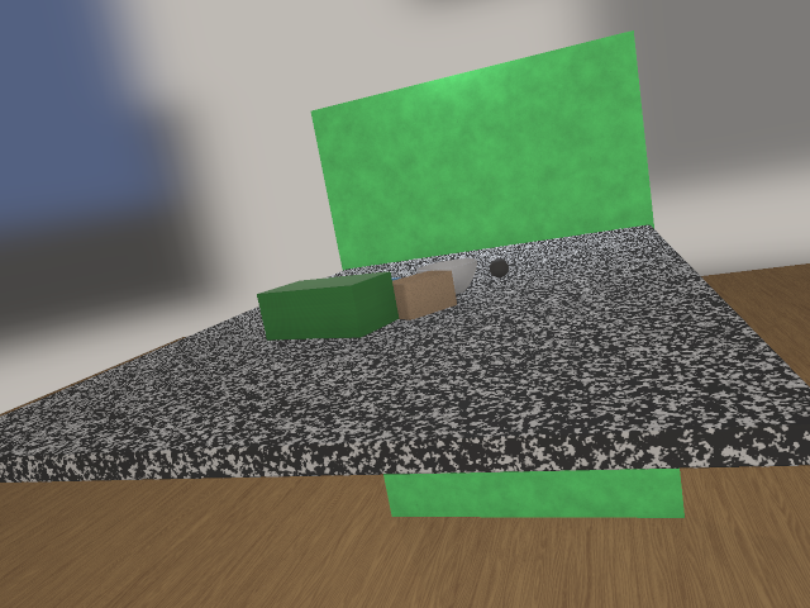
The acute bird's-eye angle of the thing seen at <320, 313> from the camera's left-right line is 32°.
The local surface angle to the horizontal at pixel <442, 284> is 90°.
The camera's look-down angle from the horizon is 10°.
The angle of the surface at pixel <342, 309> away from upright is 0°.
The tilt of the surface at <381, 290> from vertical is 0°.
